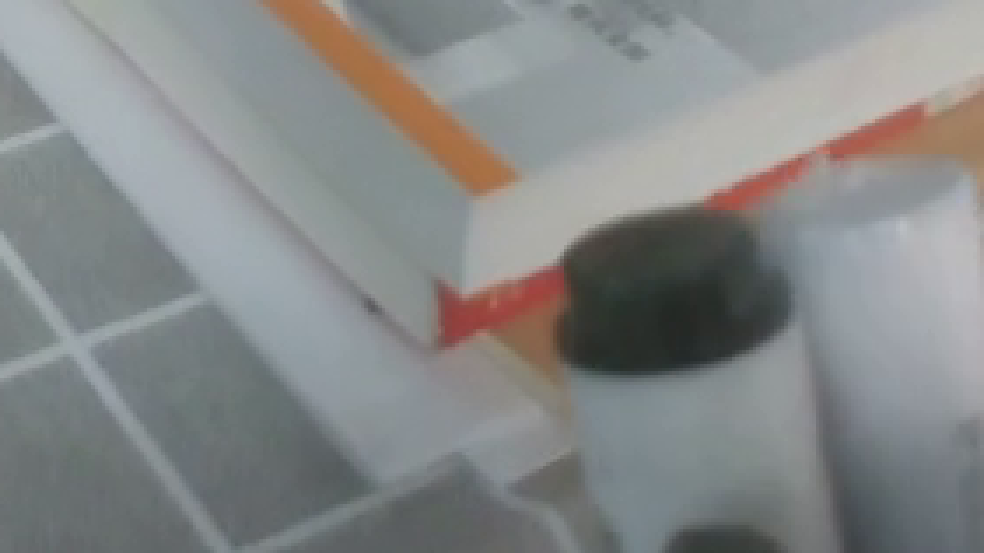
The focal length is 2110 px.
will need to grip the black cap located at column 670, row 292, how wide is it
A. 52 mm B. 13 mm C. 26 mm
B.

